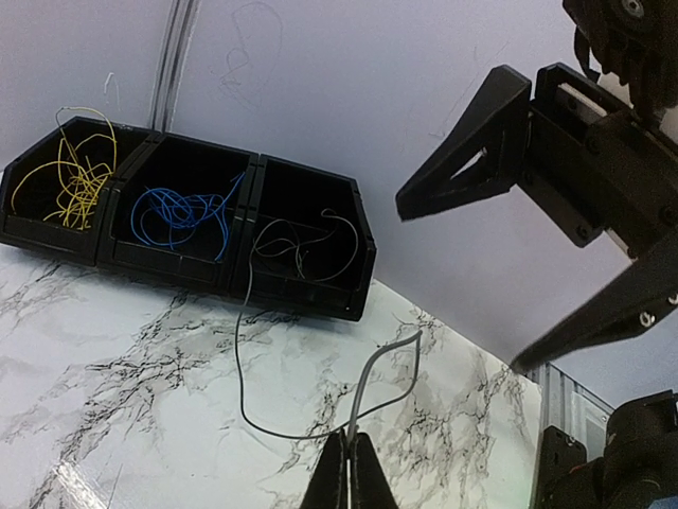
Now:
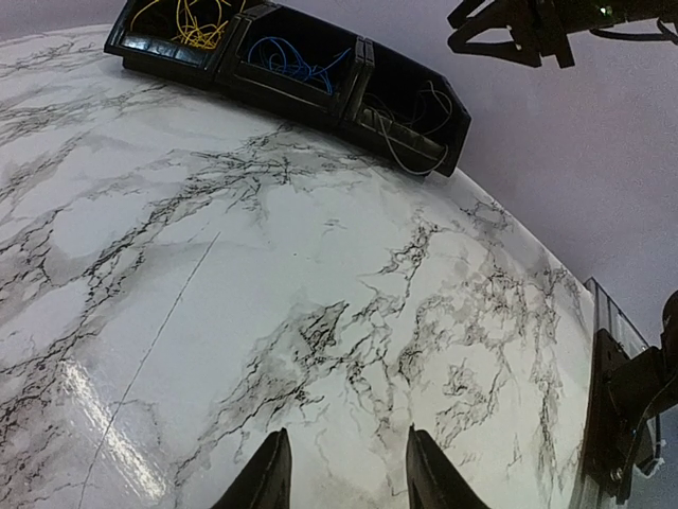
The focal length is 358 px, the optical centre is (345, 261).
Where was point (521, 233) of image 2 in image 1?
[453, 345]
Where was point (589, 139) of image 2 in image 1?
[522, 224]
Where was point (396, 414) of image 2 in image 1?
out of view
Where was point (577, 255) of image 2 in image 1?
[523, 340]
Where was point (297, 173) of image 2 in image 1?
[190, 367]
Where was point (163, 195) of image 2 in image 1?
[67, 429]
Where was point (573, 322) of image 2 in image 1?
[512, 438]
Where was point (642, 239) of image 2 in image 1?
hidden
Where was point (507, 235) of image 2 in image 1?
[435, 358]
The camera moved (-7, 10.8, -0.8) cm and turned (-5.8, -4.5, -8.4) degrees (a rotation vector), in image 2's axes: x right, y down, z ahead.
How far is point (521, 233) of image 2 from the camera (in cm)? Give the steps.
Match in image 1: (453, 345)
Lens distortion: too large to triangulate
Estimated depth ≈ 39.3 cm
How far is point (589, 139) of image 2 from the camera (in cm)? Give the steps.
Match in image 1: (522, 224)
Lens distortion: too large to triangulate
Estimated depth ≈ 36.4 cm
